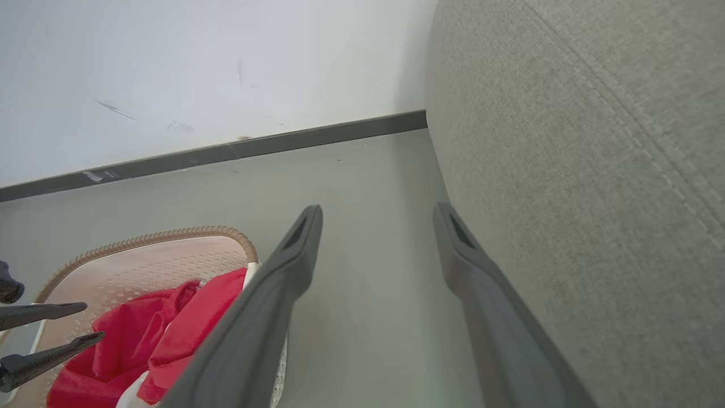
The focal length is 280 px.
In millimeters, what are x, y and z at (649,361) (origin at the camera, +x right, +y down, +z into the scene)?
(105, 59, 97)

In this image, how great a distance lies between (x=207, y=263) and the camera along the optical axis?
1.250 ft

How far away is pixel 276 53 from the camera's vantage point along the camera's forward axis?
0.424 m

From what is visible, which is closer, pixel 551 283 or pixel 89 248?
pixel 551 283

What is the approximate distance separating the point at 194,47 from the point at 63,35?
181 millimetres

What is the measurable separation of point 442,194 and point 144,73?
1.730 feet

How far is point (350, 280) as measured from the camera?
1.419 ft

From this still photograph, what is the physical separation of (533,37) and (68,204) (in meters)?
0.916

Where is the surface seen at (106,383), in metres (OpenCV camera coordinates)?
(-0.297, 0.211, 0.305)

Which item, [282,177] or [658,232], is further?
[282,177]

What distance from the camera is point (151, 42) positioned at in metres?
0.394

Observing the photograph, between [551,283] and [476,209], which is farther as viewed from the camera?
[476,209]

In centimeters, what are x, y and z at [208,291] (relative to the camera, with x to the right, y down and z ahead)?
(-18.6, 10.9, 33.3)

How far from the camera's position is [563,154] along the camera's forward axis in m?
0.135

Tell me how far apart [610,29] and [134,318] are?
20.97 inches

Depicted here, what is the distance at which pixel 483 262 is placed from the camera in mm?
77

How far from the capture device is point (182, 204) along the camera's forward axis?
565 mm

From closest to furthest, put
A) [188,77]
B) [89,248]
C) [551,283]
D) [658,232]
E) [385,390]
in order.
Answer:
[658,232] < [551,283] < [385,390] < [188,77] < [89,248]

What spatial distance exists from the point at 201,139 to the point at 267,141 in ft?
0.434

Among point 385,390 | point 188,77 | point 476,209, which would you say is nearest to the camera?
point 476,209

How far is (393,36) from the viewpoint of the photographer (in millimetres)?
412

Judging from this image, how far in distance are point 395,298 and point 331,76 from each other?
1.207 feet

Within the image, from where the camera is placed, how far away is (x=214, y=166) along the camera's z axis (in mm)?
612
